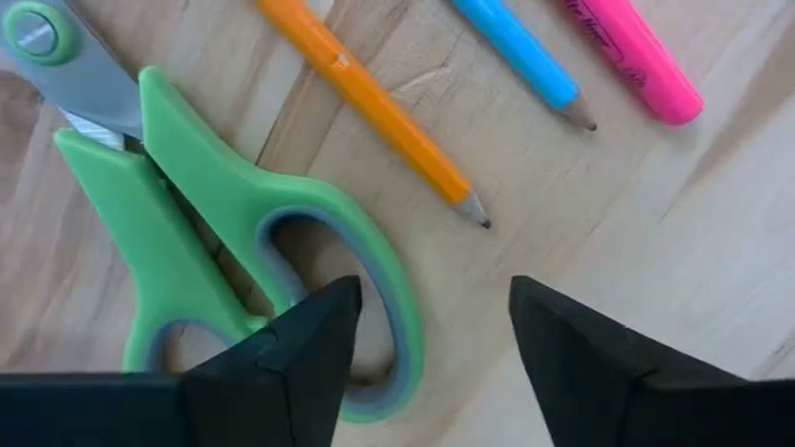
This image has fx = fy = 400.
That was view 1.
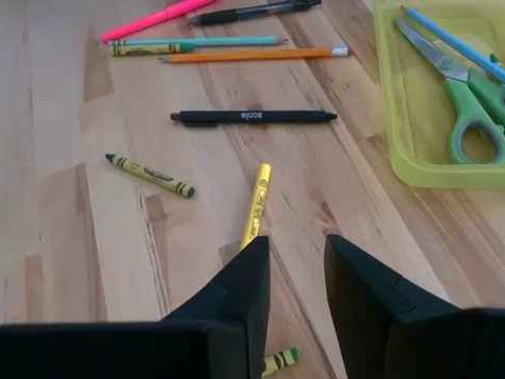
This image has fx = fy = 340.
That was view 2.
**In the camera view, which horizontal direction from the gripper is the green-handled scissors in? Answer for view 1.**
Left

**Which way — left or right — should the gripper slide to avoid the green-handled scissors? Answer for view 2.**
Left

